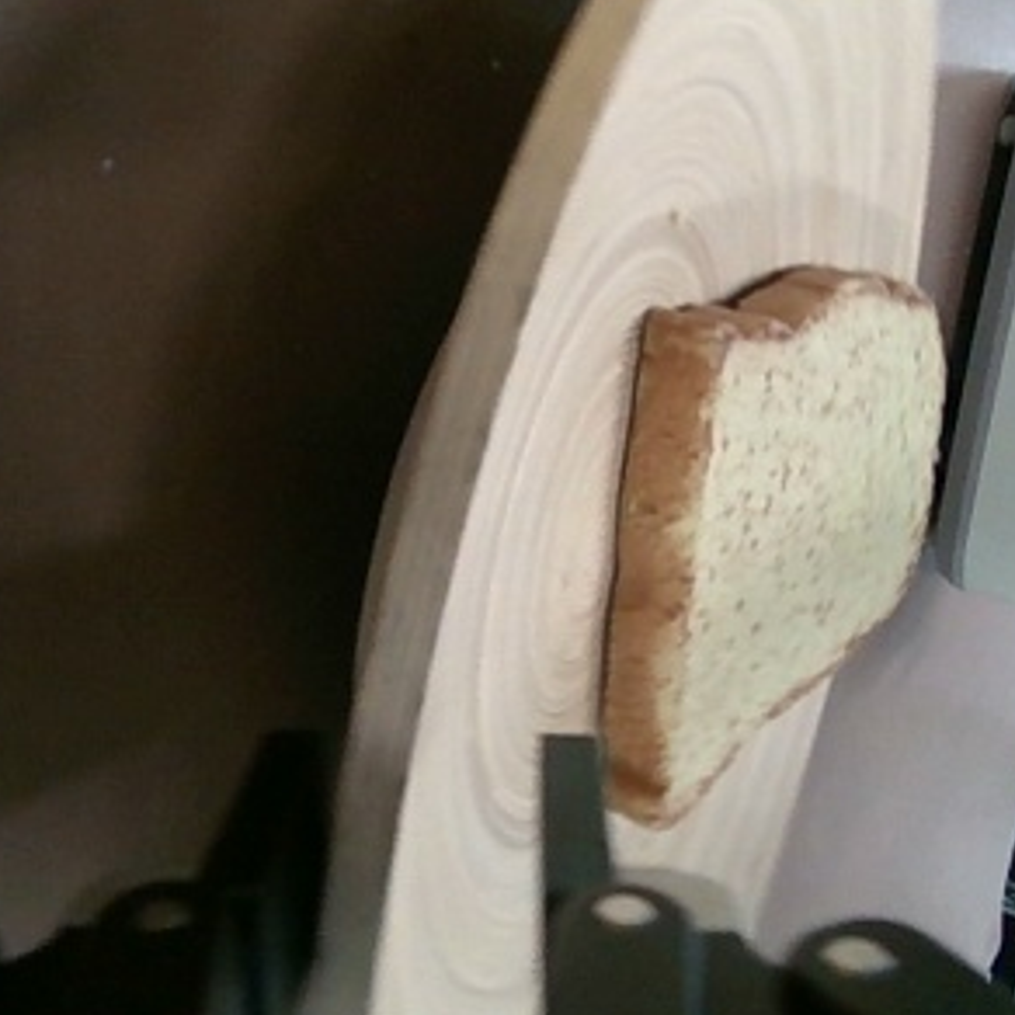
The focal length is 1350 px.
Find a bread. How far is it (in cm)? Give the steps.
Location: (776, 477)
Edge pixels: (749, 734), (801, 268)
Size in the image = √((801 − 749)² + (734 − 268)²) = 469 px
Real size ≈ 9.7 cm
Distance = focal length × real size ÷ size in the image = 1350 × 9.7 ÷ 469 = 27.9 cm
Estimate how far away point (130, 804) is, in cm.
19.5
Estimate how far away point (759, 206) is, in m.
0.264
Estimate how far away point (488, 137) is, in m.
0.240
